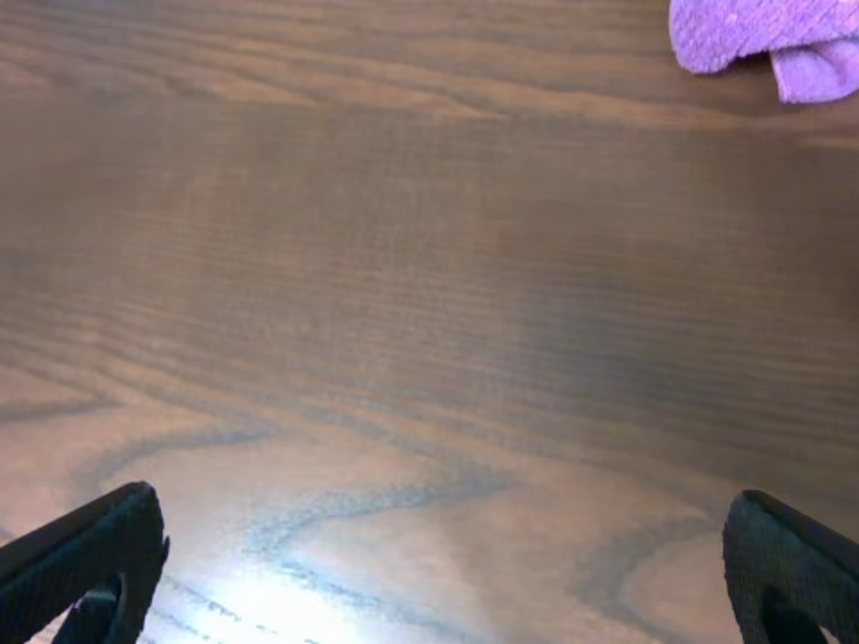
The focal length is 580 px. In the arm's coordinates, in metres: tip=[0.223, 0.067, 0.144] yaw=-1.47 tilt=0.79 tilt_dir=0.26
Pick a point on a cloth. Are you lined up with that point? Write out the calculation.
Cloth: pixel (838, 42)
Spot straight below the gripper: (494, 531)
Gap right in the picture ≈ 0.162 m
Gap up in the picture ≈ 0.211 m
Picture right, in the arm's axes = (cos(yaw), sin(yaw)) = (cos(-1.47), sin(-1.47)) = (0.101, -0.995)
Picture up, in the arm's axes = (-sin(yaw), cos(yaw)) = (0.995, 0.101)
Move = gap right × picture right + gap up × picture up = 0.162 × (0.101, -0.995) + 0.211 × (0.995, 0.101) = (0.226, -0.140) m
New position = tip + move = (0.223, 0.067) + (0.226, -0.140) = (0.449, -0.073) m
Length of the move = √(0.226² + (-0.140)²) = 0.266 m
Lined up (within 0.02 m)? 0.266 ≥ 0.02, so no
